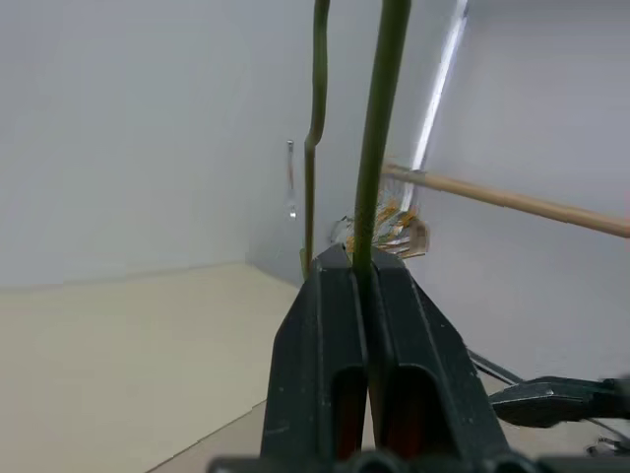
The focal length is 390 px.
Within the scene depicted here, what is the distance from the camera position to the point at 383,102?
0.062 meters

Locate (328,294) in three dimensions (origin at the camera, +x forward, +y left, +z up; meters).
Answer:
(0.070, -0.002, -0.010)

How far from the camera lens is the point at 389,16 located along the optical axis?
5.8 centimetres

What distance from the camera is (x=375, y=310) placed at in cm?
6.8

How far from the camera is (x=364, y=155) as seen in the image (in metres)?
0.070

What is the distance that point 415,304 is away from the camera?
2.70 inches

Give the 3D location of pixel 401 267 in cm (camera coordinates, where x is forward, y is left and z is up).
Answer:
(7.6, -1.7, -0.6)

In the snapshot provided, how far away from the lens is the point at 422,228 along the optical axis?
0.904 meters

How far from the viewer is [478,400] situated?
0.060 m

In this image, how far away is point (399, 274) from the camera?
0.074 m

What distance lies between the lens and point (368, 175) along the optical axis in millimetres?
72

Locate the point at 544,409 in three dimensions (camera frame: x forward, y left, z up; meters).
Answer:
(0.200, -0.119, -0.090)
